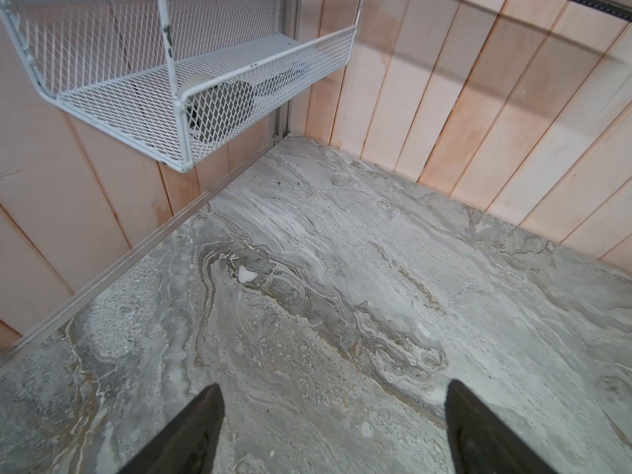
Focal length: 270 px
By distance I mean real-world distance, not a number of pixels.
distance from the spot at pixel (401, 309) to the spot at pixel (275, 398) is roughly 0.15 m
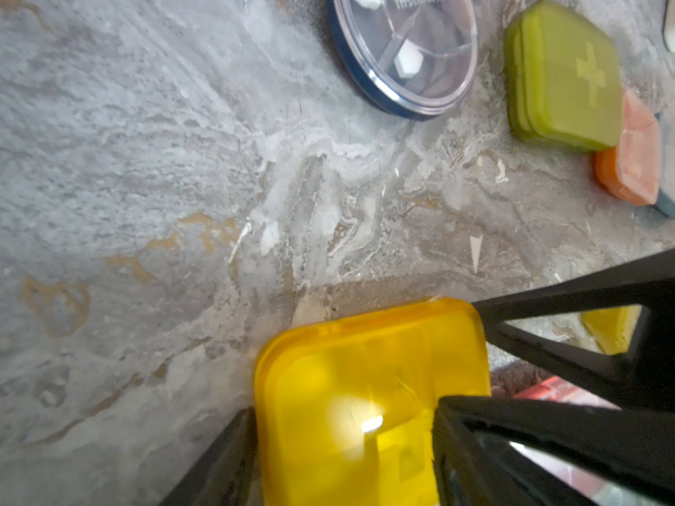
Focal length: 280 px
distance from the lime-olive pillbox seen at (564, 74) to the orange pillbox seen at (629, 153) is roughly 0.09 m
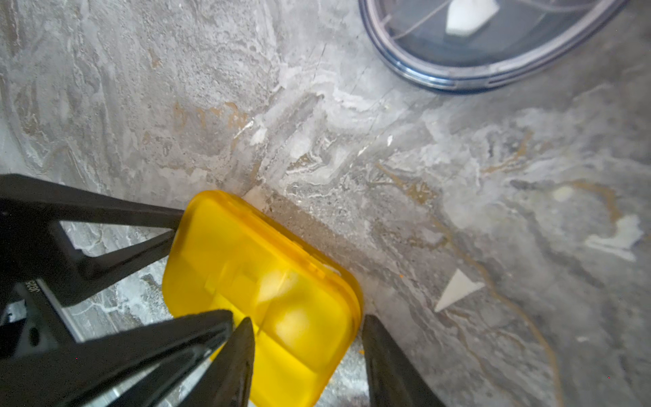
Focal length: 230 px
distance from the yellow pillbox seen at (268, 282) to the spot at pixel (103, 95) is roughly 0.18 m
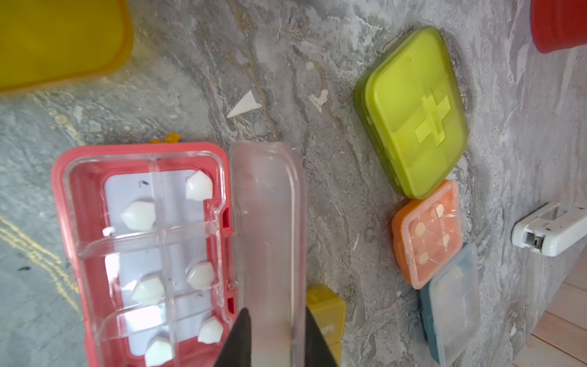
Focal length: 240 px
distance from the red box seen at (60, 199) to the spot at pixel (311, 30) is roughly 0.14 m
